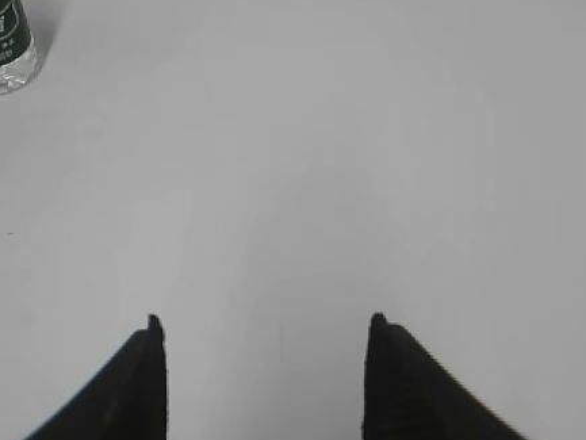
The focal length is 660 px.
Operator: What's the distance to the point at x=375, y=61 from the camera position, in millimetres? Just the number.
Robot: 501
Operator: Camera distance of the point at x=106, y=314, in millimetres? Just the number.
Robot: 360
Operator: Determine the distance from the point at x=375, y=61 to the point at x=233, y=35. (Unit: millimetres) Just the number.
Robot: 109
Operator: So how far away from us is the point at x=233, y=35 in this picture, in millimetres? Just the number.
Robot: 506
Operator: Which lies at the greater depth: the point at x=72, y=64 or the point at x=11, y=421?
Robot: point at x=72, y=64
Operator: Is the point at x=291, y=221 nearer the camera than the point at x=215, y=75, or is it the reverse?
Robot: point at x=291, y=221
